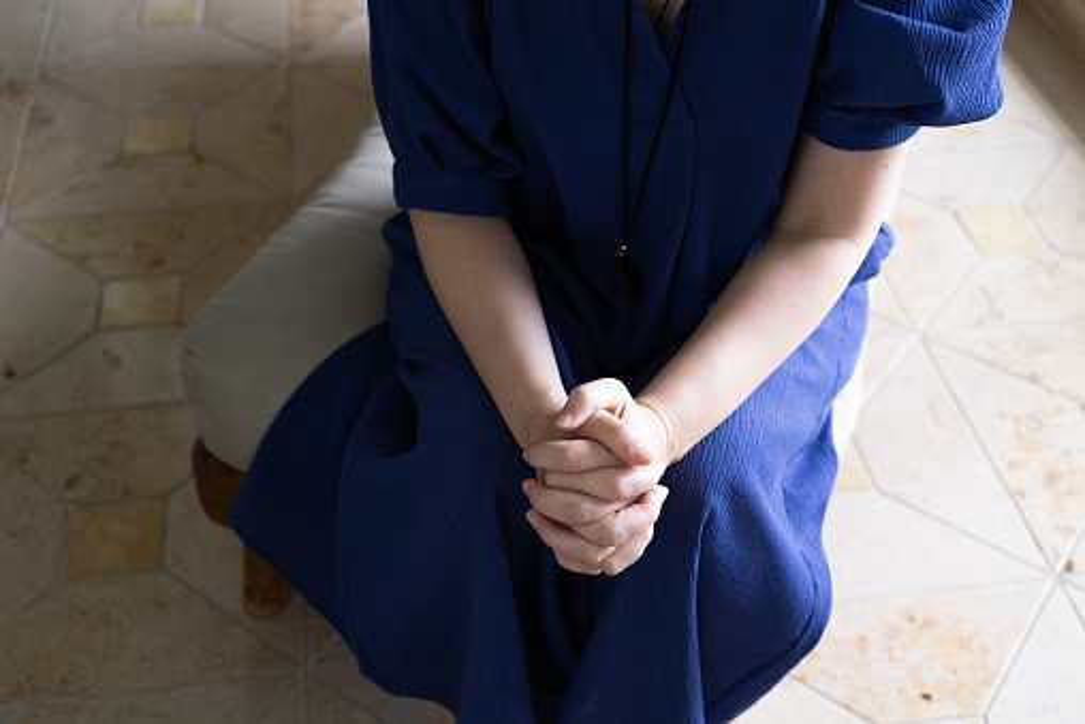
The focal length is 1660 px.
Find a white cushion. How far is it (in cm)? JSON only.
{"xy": [310, 308], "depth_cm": 129.7}
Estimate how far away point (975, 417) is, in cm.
160.4
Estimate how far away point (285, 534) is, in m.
1.269
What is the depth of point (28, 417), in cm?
158.5
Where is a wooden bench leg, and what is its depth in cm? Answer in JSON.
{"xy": [218, 511], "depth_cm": 138.5}
